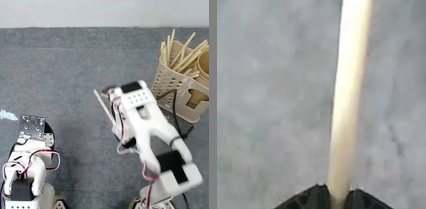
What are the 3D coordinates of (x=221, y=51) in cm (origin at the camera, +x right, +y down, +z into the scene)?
(-3.0, -1.6, 15.1)

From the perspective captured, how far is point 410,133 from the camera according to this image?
16.2 centimetres

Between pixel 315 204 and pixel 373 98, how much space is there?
0.049 m

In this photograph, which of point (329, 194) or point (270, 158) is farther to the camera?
point (270, 158)

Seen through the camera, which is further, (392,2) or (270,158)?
(270,158)

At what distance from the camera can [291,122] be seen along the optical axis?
0.166 m

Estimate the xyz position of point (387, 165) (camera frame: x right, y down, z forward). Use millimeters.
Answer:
(24, 22, 174)

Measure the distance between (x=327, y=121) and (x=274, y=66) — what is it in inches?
1.06

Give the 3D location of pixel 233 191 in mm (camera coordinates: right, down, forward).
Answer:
(-35, 35, 195)

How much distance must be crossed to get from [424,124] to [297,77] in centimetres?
4.5

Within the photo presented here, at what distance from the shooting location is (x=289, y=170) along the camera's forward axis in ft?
0.598

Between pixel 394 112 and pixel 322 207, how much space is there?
0.050 metres

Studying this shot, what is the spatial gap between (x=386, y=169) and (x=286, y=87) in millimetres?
49

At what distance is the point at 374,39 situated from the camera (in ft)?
0.462

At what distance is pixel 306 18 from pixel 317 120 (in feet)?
0.128

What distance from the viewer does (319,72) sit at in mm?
151

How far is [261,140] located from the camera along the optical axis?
0.174 meters

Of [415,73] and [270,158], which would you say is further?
[270,158]

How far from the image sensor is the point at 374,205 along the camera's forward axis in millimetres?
118

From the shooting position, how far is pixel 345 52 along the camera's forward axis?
0.107 m

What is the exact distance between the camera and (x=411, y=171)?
17.4 centimetres
